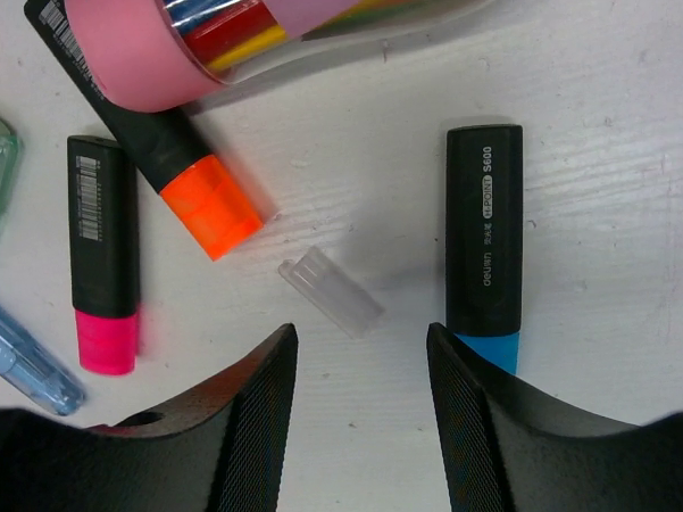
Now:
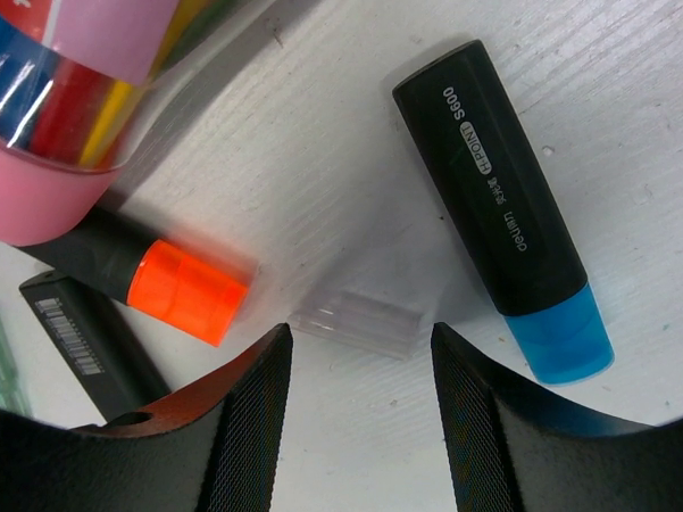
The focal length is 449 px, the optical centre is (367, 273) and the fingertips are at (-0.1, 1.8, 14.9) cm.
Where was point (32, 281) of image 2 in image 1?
[84, 138]
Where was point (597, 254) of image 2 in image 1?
[532, 317]
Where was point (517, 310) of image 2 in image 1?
[463, 329]
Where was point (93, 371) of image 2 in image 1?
[91, 236]
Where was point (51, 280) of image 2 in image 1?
[102, 144]
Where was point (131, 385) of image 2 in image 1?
[117, 263]
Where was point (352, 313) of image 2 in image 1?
[333, 283]
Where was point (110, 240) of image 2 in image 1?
[177, 136]
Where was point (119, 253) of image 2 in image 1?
[181, 149]
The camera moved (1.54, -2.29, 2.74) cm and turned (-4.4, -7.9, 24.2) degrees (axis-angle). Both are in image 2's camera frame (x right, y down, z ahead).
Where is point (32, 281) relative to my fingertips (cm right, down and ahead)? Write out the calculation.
Match in image 1: (84, 138)
Lens distortion: small
Without the rotation = (84, 138) rotated by (4.4, 7.9, -24.2) degrees = (125, 222)
Parallax in x = 125 - 32 = 93 px
Pixels from centre = 125 - 367 = -242 px
Depth = (focal length * move right - pixels from centre * move ahead) / parallax = (449 * 1.54 - (-242) * 2.74) / 93 = (691.46 - (-663.08)) / 93 = 1354.54 / 93 = 14.6 cm
Right of the camera: about -11.1 cm
Down from the camera: about 0.3 cm
From the fingertips = (right, down, depth) - fingertips = (-11.1, 0.3, 14.6) - (-0.1, 1.8, 14.9) = (-11.0, -1.5, -0.3) cm
Between the fingers? no
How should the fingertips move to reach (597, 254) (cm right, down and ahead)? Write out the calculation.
Match in image 1: (532, 317)
Lens distortion: small
Without the rotation = (532, 317) rotated by (4.4, 7.9, -24.2) degrees = (602, 195)
Parallax in y = 195 - 254 = -59 px
Pixels from centre = 195 - 273 = -78 px
Depth = (focal length * move down - pixels from centre * move ahead) / parallax = (449 * (-2.29) - (-78) * 2.74) / (-59) = (-1028.21 - (-213.72)) / (-59) = -814.49 / (-59) = 13.8 cm
Right of the camera = (x - centre x) * depth / focal length = (597 - 367) * 13.8 / 449 = 7.1 cm
Down from the camera = (y - centre y) * depth / focal length = (254 - 273) * 13.8 / 449 = -0.6 cm
From the fingertips = (right, down, depth) - fingertips = (7.1, -0.6, 13.8) - (-0.1, 1.8, 14.9) = (7.2, -2.4, -1.1) cm
Between the fingers? no
